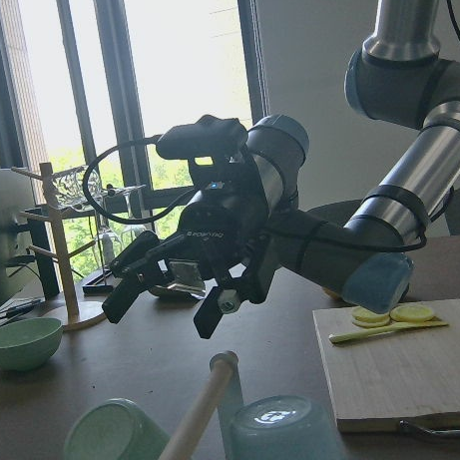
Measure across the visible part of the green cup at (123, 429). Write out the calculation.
Real span ≈ 5.5 cm
Endpoints: (71, 429), (161, 429)
Apparent span = 161 - 71 = 90 px
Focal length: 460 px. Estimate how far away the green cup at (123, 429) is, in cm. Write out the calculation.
Distance = focal length * real span / apparent span = 460 * 5.5 / 90 = 28.1 cm
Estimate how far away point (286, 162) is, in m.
0.494
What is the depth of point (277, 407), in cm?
27.1
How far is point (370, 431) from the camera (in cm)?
48.5
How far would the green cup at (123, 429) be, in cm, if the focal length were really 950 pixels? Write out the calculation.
Distance = focal length * real span / apparent span = 950 * 5.5 / 90 = 58.1 cm
